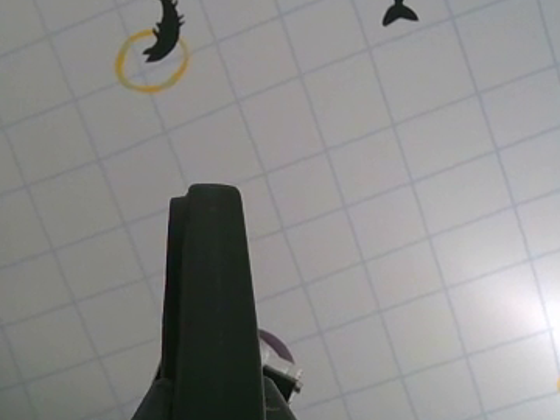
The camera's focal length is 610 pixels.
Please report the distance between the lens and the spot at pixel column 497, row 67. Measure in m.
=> Close to 0.688 m.
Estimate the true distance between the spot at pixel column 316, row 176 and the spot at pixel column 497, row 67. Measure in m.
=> Close to 0.226 m.
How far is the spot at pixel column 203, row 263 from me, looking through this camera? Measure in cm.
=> Roughly 9.3 cm.
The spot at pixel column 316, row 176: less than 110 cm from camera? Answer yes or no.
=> yes
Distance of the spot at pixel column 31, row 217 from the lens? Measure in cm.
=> The depth is 65.5 cm.
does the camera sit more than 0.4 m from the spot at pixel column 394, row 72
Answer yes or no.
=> yes
